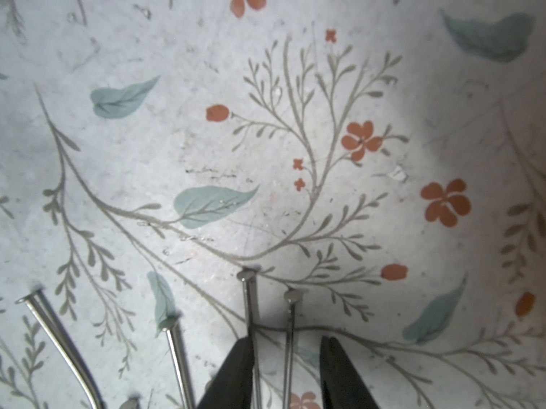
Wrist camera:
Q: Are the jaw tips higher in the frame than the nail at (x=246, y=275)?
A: No.
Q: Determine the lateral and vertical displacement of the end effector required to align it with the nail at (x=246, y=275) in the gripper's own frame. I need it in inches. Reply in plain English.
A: Roughly 0.7 inches to the left and 1.0 inches up.
